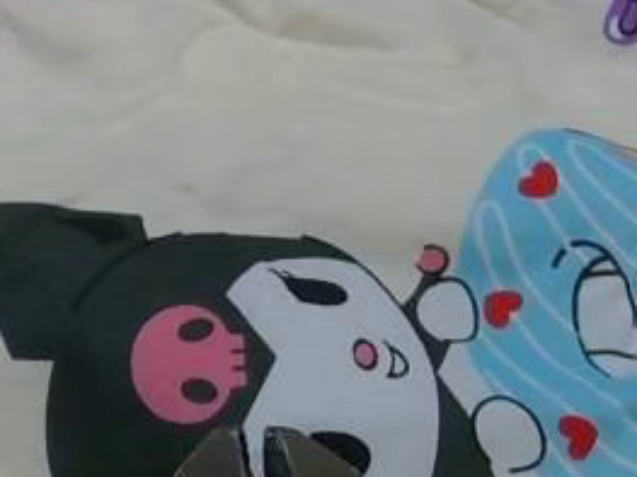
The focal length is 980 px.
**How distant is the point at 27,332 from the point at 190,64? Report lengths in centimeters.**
12.5 cm.

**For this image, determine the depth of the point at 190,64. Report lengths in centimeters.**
38.7 cm.

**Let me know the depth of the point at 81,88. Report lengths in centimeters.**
38.1 cm.

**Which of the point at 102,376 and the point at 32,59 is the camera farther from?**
The point at 32,59.

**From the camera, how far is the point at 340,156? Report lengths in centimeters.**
36.8 cm.

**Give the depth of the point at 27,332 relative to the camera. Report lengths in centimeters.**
33.1 cm.

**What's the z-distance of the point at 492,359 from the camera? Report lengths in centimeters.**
33.0 cm.

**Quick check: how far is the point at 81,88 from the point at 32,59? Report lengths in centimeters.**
2.6 cm.

